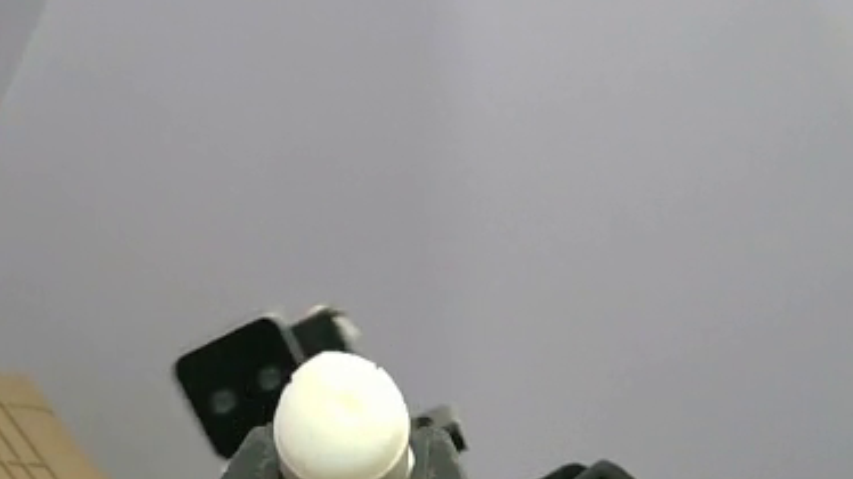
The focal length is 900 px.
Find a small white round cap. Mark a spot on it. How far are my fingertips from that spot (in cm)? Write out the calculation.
Where the fingertips would meet: at (357, 450), depth ≈ 14.9 cm
Small white round cap: at (340, 418), depth ≈ 11.6 cm
Forward = object depth - fingertip depth = 11.6 - 14.9 = -3.3 cm
Right of the fingertips ≈ -0.1 cm
Down from the fingertips ≈ -0.8 cm
Straight-line distance = √(forward² + right² + down²) = √((-3.3)² + (-0.1)² + (-0.8)²) = 3.4 cm
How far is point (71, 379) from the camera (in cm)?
89.1
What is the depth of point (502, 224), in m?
0.787
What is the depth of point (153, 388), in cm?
87.4
